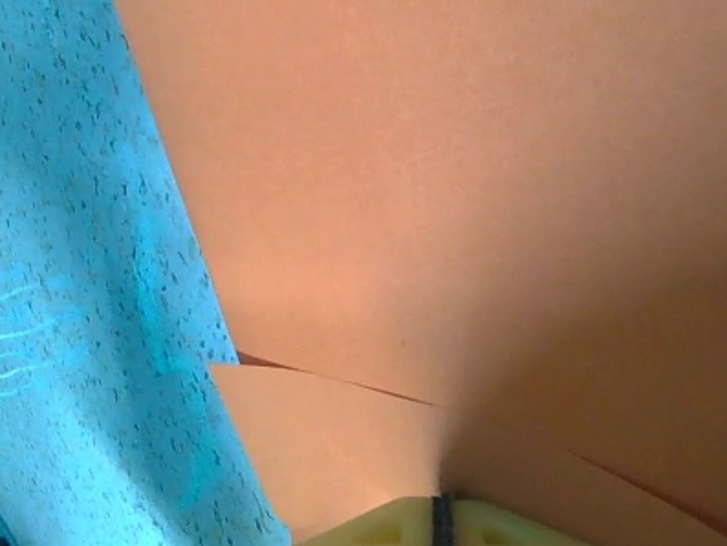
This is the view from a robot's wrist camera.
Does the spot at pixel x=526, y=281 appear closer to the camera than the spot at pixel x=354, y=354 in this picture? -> Yes.
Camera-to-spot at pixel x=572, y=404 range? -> Approximately 70 mm.
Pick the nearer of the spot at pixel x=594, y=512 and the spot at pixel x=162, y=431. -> The spot at pixel x=594, y=512.
